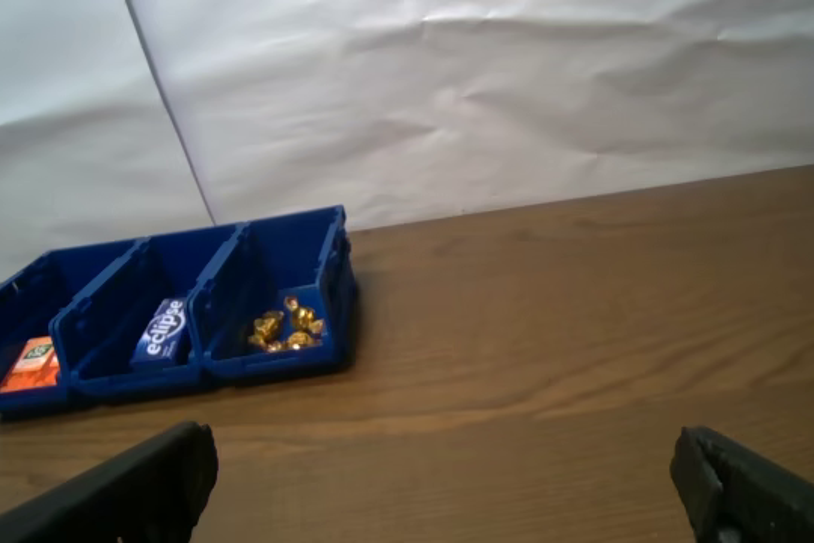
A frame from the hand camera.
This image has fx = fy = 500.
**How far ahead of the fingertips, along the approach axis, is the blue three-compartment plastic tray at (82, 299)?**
Approx. 24.7 cm.

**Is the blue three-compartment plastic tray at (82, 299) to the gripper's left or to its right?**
Left.

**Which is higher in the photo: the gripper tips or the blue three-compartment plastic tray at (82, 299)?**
The blue three-compartment plastic tray at (82, 299).

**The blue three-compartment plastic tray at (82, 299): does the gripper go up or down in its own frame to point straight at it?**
Down.

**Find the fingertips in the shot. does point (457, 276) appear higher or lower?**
Higher.

